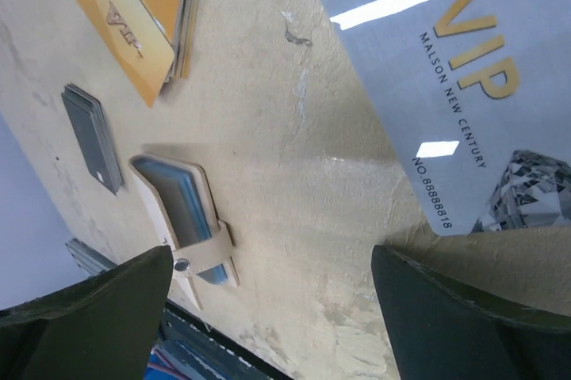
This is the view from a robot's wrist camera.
Compute the distance along the gripper's forward axis from the finger tips to the orange-yellow card at (x=136, y=41). Use cm. A rough figure will do. Number only.
10
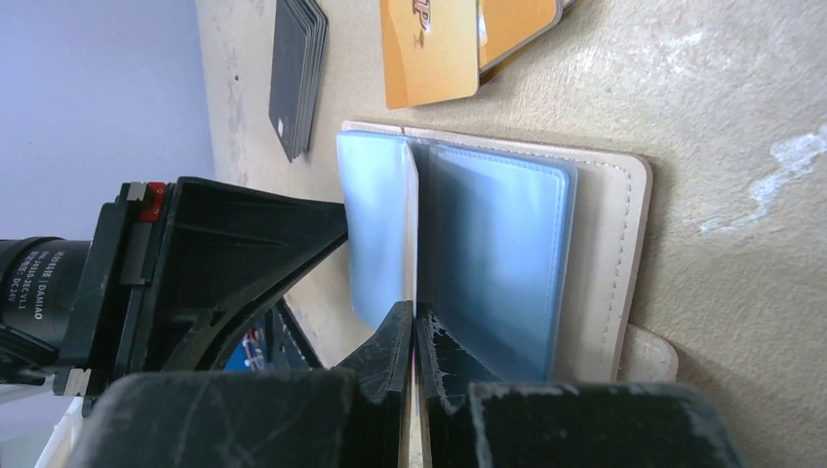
Compute the distance along the gripper's forward axis from the finger tips to the orange-yellow card at (x=429, y=26). Use cm. A rough figure will do. Number only.
6
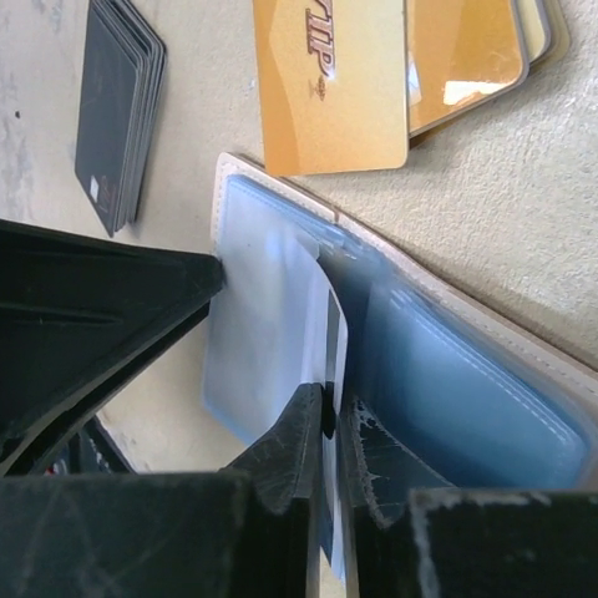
Compute the distance along the gripper's forward axis from the finger tips to the orange-yellow card at (x=469, y=56). Use cm. A rough figure will do. Number only.
2
